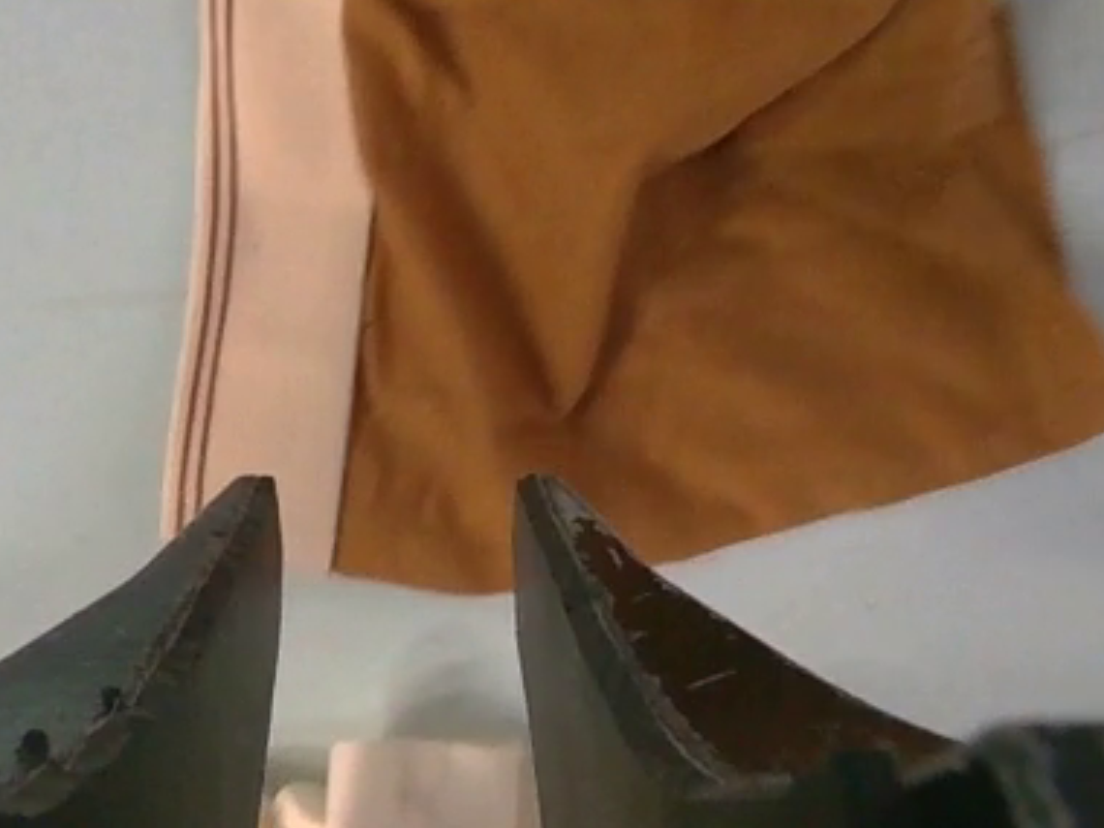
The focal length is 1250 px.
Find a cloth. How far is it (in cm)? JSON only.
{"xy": [631, 222], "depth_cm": 24.0}
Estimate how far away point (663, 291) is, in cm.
25.0
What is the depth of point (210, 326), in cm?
25.6
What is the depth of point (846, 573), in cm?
27.3
